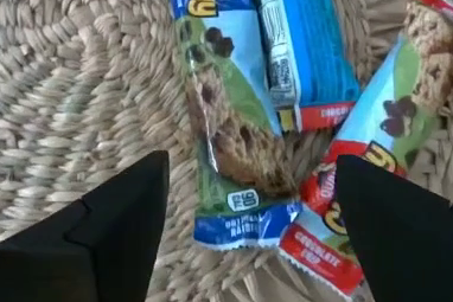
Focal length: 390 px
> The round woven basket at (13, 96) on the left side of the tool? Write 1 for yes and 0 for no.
1
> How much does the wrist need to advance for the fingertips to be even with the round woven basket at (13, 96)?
Around 5.3 cm forward.
